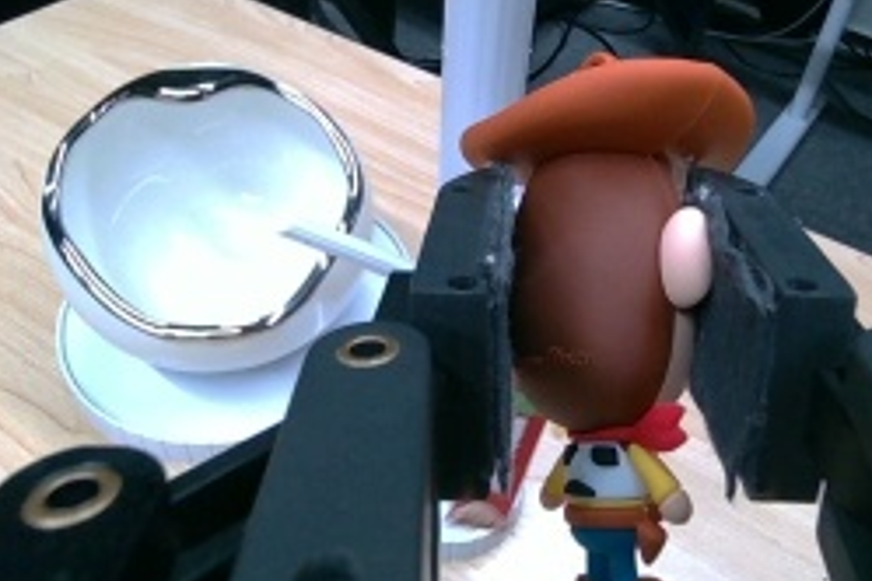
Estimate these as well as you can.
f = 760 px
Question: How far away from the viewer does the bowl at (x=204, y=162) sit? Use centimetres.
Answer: 36.3 cm.

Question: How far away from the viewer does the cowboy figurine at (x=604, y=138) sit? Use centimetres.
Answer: 10.0 cm.

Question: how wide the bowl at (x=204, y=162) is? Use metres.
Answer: 0.127 m.

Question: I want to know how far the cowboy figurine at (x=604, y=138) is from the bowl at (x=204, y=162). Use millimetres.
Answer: 312 mm.

